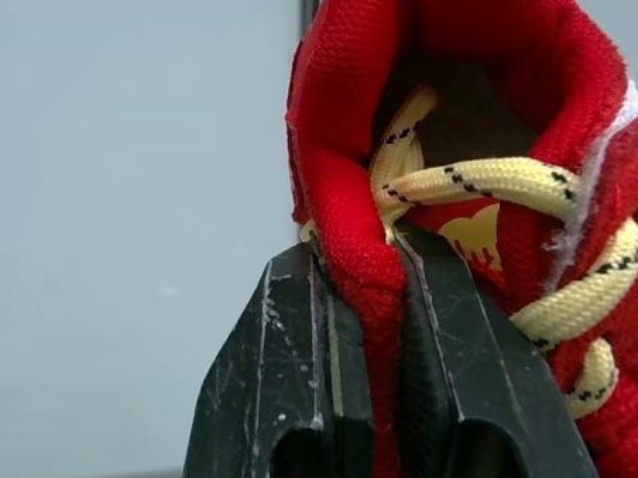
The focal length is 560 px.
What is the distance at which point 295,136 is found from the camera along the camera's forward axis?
0.271 feet

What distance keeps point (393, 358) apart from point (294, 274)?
0.018 metres

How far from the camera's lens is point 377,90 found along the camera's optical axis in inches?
3.22

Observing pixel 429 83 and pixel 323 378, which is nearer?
pixel 323 378

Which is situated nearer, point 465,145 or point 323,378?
point 323,378

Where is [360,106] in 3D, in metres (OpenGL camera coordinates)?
(0.006, 0.019, -0.081)

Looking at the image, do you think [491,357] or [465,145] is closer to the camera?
[491,357]

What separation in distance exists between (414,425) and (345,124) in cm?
4.2

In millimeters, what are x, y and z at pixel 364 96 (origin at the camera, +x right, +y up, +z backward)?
(7, 21, -81)

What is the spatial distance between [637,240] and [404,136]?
37mm

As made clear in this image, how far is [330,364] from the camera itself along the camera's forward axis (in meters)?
0.066

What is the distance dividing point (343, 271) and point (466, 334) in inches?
0.68

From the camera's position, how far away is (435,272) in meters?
0.078

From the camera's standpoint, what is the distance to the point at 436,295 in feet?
0.241

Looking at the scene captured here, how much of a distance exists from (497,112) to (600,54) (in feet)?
0.057

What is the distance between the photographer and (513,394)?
0.062 m

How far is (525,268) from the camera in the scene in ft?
0.258

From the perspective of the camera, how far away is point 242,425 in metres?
0.061

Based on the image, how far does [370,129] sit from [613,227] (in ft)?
0.119

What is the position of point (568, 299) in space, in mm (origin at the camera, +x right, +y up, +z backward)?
(32, -8, -72)

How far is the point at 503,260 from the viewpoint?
0.082m
